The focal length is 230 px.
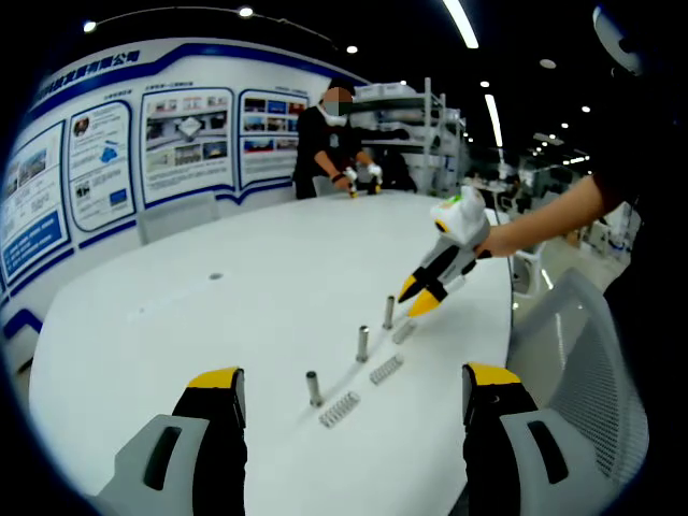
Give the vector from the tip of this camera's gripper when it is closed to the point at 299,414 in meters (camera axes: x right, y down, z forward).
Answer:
(-0.061, 0.112, 0.097)

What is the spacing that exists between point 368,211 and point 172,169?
5.830 ft

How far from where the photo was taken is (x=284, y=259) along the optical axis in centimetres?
57.7

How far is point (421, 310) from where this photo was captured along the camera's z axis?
0.321 meters

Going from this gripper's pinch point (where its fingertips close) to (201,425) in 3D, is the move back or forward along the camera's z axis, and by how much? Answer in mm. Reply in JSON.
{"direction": "back", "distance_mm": 65}

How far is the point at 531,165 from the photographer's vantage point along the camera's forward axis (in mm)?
3466

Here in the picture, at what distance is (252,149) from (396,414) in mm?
2493

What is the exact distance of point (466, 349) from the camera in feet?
0.983

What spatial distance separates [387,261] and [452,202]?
0.993ft

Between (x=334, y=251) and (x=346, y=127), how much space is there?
119.1 centimetres

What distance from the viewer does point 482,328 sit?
0.339 meters

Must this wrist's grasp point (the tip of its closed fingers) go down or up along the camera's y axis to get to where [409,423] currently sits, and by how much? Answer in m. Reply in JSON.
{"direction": "down", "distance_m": 0.119}

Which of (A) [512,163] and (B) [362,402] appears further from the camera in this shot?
(A) [512,163]

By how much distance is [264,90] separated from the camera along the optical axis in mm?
1803

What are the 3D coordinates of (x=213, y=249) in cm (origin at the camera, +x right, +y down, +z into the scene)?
(-43.6, -4.5, 63.6)

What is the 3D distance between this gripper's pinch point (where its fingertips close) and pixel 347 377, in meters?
0.174

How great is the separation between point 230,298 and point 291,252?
0.248 metres

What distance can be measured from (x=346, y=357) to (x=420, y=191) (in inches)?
94.85

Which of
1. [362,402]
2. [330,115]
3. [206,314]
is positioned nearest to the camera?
[362,402]

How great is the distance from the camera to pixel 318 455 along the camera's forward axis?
16.9 centimetres

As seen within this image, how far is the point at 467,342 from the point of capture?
1.030 feet

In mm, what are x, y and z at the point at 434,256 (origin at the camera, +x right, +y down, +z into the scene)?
(136, -12, 346)

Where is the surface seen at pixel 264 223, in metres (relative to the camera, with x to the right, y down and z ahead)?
(-0.354, -0.170, 0.895)

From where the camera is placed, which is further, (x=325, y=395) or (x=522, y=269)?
(x=522, y=269)

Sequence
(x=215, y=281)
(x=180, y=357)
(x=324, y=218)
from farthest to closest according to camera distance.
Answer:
(x=324, y=218), (x=215, y=281), (x=180, y=357)

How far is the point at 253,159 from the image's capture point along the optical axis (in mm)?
2066
